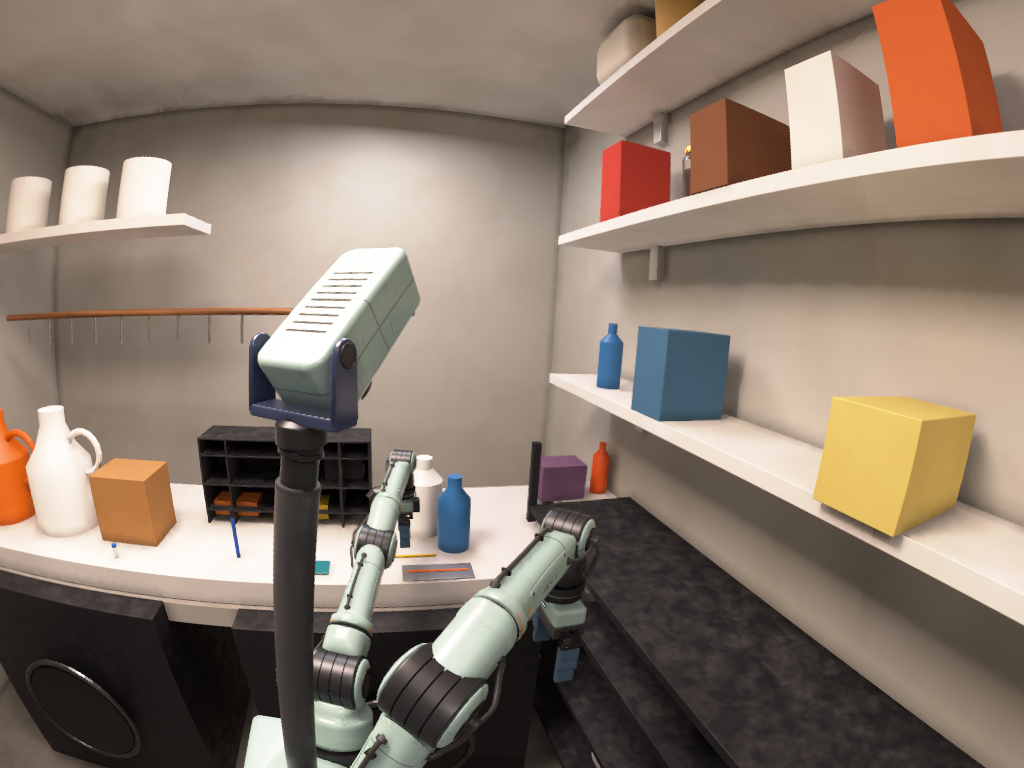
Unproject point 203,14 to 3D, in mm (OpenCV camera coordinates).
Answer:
(-1075, -1288, 1036)

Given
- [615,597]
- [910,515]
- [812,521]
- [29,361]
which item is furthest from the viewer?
[29,361]

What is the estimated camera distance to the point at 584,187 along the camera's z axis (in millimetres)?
2138

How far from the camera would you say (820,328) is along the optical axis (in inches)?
35.35

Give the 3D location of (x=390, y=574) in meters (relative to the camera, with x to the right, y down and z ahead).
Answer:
(-0.336, 0.527, 1.207)

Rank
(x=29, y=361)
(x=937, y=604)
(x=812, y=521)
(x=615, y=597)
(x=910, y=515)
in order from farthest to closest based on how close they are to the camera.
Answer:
(x=29, y=361), (x=615, y=597), (x=812, y=521), (x=937, y=604), (x=910, y=515)

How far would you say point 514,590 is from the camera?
47.6cm

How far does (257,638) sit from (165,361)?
172.0 cm

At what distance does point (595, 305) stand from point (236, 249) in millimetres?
1772

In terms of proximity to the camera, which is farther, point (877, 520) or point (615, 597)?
point (615, 597)

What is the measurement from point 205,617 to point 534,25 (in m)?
2.15

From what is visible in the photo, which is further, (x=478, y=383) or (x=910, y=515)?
(x=478, y=383)

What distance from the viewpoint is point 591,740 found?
3.424 ft

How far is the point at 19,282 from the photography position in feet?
4.59

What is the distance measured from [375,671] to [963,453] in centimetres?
139.6

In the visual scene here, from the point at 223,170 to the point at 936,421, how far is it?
2749mm

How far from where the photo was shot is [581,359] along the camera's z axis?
2.19 meters

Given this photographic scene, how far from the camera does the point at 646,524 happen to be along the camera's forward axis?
1.48 meters

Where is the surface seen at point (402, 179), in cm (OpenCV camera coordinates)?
(-55.1, -102.9, 218.6)

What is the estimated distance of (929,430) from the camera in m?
0.44

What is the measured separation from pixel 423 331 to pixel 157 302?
1.45m

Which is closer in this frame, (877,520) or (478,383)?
(877,520)

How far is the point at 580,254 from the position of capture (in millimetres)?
2198
